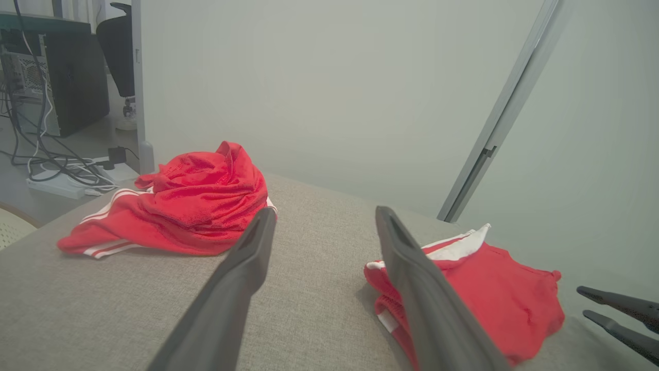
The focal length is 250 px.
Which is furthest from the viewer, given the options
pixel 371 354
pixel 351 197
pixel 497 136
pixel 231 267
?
pixel 497 136

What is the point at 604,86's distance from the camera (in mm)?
593

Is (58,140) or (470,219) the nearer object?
(470,219)

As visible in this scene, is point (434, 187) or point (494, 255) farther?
point (434, 187)

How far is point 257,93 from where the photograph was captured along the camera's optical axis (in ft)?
2.207

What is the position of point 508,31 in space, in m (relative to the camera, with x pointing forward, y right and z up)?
(0.575, 0.419, 0.346)

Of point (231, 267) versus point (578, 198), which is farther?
point (578, 198)

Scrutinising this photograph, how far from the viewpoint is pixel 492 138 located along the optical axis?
2.236 feet

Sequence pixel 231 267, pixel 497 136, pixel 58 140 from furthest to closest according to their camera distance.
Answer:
pixel 58 140, pixel 497 136, pixel 231 267

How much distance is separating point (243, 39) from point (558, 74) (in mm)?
778

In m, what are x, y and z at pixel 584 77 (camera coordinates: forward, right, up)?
(0.593, 0.627, 0.252)

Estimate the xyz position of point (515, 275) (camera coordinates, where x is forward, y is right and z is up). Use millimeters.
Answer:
(312, 233, -119)

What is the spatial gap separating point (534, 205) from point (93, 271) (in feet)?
3.136

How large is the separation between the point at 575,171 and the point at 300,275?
82.6cm

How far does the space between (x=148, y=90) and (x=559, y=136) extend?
3.655ft

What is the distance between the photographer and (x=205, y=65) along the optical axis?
0.654 metres

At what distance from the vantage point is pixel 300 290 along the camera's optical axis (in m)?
0.248

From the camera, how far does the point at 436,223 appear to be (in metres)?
0.466

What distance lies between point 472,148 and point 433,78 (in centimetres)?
21.9

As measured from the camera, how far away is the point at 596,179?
2.214ft

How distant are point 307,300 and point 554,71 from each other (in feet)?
2.539

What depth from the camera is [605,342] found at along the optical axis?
274 mm

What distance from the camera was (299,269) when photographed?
27.1 centimetres
